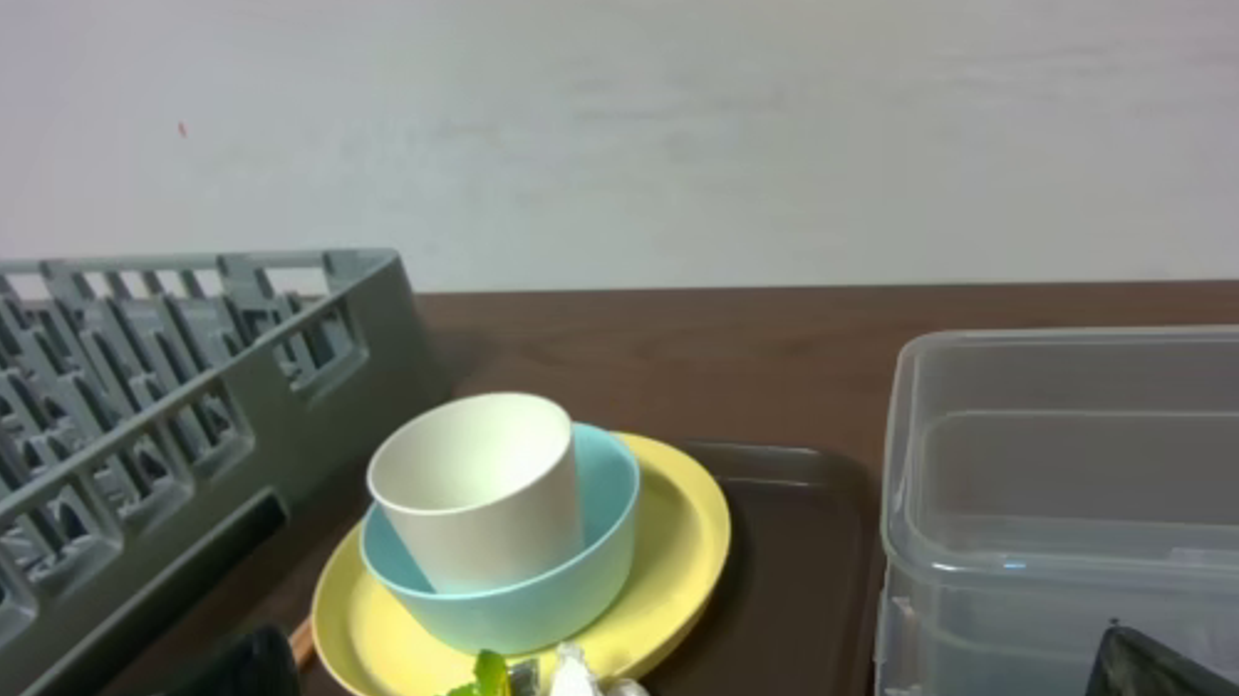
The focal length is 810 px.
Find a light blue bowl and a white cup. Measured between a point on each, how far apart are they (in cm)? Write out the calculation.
Light blue bowl: at (521, 617), depth ≈ 30.5 cm
White cup: at (472, 469), depth ≈ 32.1 cm
Offset in the image plane ≈ 6.0 cm
Depth offset = 32.1 - 30.5 = 1.6 cm
Distance = √(offset in the image plane² + depth offset²) = √(6.0² + 1.6²) = 6.2 cm
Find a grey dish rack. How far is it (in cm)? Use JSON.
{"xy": [174, 357], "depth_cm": 59.3}
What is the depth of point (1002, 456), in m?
0.321
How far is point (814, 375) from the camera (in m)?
0.492
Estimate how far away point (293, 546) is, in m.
0.407
